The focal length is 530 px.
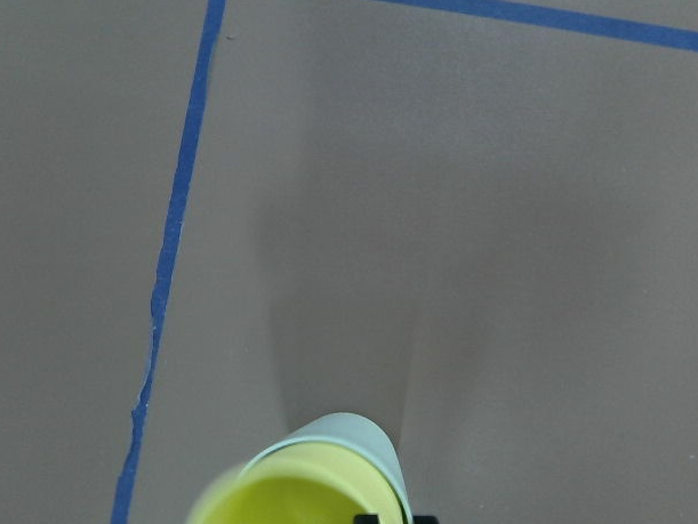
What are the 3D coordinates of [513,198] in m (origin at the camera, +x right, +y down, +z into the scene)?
(0.089, -0.035, 0.285)

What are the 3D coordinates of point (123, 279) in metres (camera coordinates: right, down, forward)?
(-0.130, 0.010, 0.306)

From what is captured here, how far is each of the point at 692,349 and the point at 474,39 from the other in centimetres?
20.3

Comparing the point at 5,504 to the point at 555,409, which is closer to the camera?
the point at 555,409

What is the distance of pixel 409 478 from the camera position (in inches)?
11.65

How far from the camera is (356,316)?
295mm

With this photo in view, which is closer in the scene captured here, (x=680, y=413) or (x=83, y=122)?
(x=680, y=413)

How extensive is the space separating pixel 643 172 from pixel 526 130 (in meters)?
0.066

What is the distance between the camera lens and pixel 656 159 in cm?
27.8

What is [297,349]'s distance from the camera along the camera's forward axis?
0.298m

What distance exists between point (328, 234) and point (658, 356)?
19.0 centimetres

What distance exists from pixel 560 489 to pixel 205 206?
253mm

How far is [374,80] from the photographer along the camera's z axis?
289mm

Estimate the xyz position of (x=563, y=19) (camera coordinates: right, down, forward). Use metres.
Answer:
(0.114, -0.129, 0.279)

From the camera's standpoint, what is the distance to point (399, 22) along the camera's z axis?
28.7 cm

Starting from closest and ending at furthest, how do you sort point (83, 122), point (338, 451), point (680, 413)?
point (338, 451)
point (680, 413)
point (83, 122)

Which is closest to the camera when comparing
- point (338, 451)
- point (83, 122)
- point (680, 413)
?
point (338, 451)

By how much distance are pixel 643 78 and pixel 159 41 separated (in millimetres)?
265

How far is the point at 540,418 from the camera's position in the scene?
0.289m

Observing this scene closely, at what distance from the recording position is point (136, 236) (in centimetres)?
30.4

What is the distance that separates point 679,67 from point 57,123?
1.130 feet

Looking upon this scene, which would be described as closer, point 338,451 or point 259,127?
point 338,451

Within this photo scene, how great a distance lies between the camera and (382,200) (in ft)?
0.955
